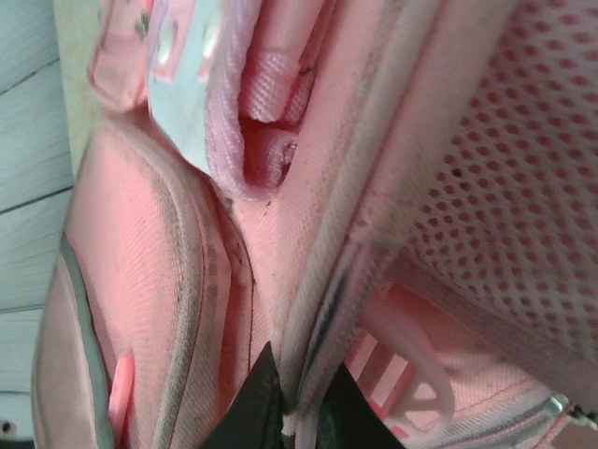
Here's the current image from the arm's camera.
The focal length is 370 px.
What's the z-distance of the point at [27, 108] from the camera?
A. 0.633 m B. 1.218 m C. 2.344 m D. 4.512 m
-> A.
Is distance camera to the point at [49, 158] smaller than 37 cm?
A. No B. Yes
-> A.
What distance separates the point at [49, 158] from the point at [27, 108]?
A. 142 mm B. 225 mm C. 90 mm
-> C.
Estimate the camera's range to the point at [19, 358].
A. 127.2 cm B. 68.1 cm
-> B.
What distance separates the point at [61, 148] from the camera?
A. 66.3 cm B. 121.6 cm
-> A.
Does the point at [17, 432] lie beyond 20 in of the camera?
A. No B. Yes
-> B.
